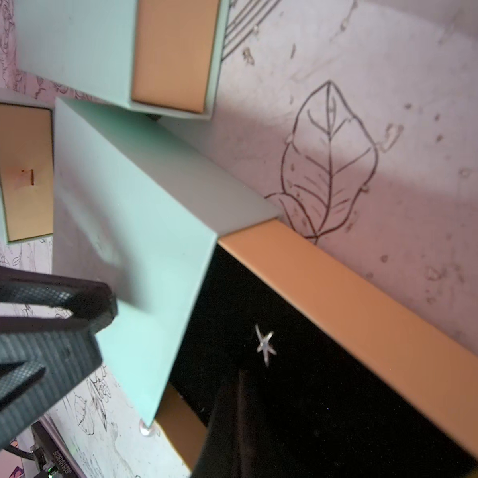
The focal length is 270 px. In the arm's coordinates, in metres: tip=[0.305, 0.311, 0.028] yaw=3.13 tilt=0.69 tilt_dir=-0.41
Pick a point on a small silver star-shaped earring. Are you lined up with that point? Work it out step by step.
Small silver star-shaped earring: pixel (263, 347)
Going straight down, the gripper lands at: (268, 357)
Error right in the image ≈ 0.011 m
Error up in the image ≈ 0.019 m
Image right, in the arm's axes = (cos(yaw), sin(yaw)) = (cos(3.13), sin(3.13)) = (-1.000, 0.012)
Image up, in the arm's axes = (-sin(yaw), cos(yaw)) = (-0.012, -1.000)
Move = error right × image right + error up × image up = 0.011 × (-1.000, 0.012) + 0.019 × (-0.012, -1.000) = (-0.011, -0.019) m
New position = tip + move = (0.305, 0.311) + (-0.011, -0.019) = (0.294, 0.292) m
Length of the move = √((-0.011)² + (-0.019)²) = 0.022 m
Lined up (within 0.02 m)? 0.022 ≥ 0.02, so no
